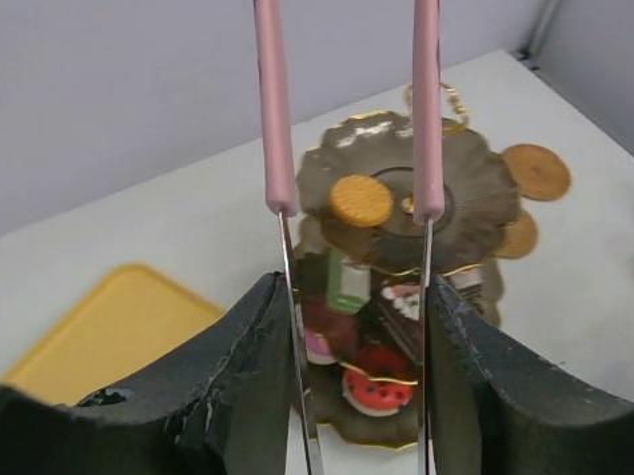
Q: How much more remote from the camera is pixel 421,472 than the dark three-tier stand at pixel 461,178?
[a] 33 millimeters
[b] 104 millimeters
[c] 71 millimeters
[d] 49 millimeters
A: b
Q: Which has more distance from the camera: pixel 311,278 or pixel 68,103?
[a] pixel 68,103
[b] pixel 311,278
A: a
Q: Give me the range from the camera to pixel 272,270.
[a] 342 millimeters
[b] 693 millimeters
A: b
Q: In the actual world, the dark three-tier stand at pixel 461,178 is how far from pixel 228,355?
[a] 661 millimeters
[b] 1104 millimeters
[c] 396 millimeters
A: c
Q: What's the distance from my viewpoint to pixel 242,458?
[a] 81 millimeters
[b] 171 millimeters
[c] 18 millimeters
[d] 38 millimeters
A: a
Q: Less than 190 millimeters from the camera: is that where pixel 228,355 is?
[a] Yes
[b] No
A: a
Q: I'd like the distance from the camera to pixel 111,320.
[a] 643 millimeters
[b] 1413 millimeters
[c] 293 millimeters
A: a
